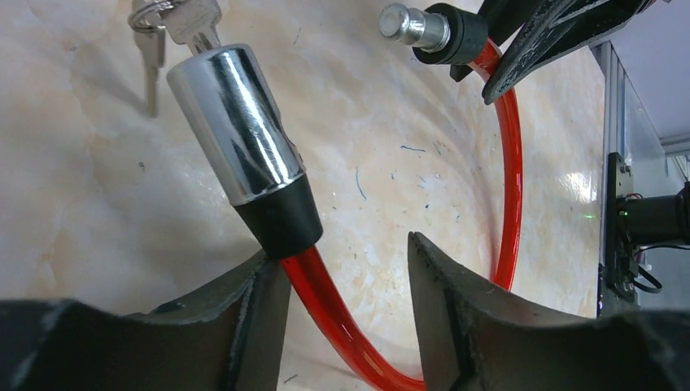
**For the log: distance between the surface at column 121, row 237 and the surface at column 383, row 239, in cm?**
~13.0 cm

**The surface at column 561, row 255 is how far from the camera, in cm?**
~35.8 cm

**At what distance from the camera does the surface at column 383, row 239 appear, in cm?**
~20.6 cm

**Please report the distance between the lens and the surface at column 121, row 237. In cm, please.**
~12.7 cm

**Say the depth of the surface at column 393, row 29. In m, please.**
~0.098 m

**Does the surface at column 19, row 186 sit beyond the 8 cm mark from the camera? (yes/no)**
yes

